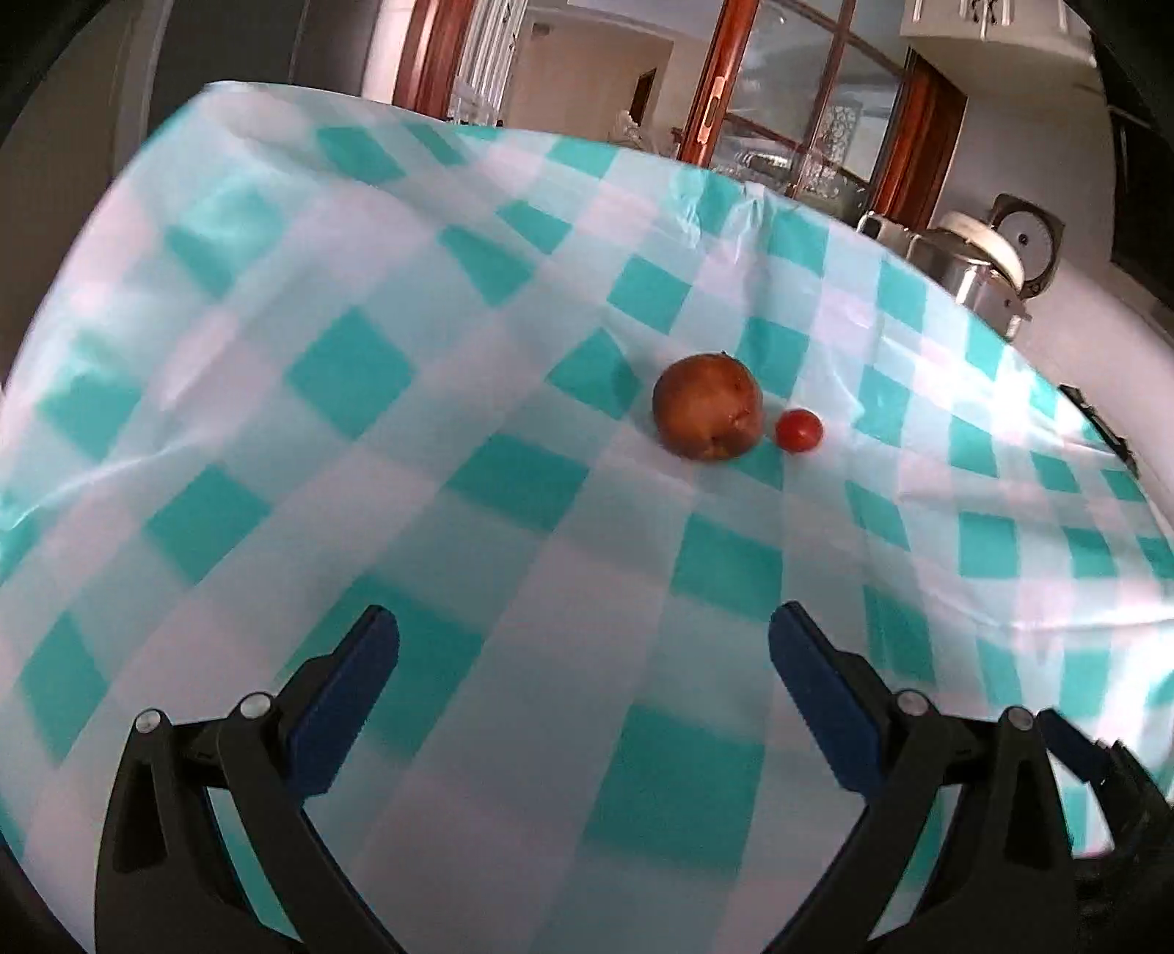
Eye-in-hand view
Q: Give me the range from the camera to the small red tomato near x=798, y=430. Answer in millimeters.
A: 300
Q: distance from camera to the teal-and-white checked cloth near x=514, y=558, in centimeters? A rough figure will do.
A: 19
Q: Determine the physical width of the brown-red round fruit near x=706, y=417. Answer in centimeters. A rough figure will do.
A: 6
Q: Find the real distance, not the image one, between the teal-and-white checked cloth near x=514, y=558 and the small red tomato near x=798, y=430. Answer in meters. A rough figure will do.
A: 0.23
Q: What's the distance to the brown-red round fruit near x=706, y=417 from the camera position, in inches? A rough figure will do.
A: 9
